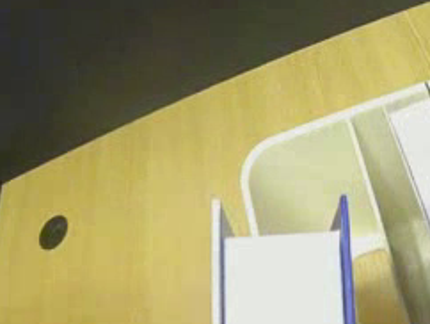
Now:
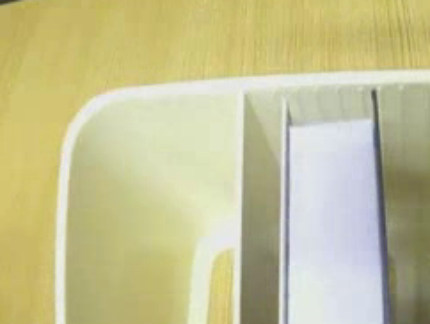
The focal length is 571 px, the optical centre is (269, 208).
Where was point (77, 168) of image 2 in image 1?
[257, 206]
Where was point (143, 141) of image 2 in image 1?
[294, 172]
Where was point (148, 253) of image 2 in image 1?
hidden
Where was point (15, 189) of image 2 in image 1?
[177, 263]
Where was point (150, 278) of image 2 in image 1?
hidden
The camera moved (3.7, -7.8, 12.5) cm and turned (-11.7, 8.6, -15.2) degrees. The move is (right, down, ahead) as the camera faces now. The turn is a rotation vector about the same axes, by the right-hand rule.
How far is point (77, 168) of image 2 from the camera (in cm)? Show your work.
Same point in image 1: (257, 206)
Lens distortion: too large to triangulate
Estimated depth: about 26.2 cm
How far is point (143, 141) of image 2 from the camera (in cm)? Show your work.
Same point in image 1: (294, 172)
Lens distortion: too large to triangulate
Estimated depth: about 28.0 cm
